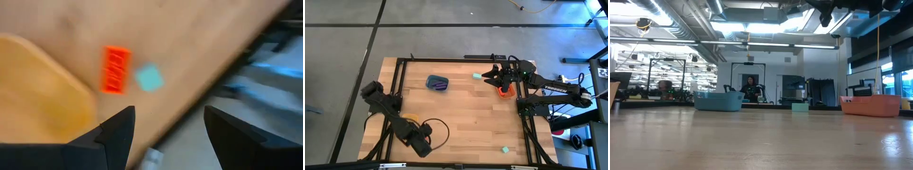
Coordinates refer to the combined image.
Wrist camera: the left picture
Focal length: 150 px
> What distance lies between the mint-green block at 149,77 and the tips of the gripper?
4.3 in.
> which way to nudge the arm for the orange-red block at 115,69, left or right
Left.
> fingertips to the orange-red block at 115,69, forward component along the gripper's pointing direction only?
4.2 in.
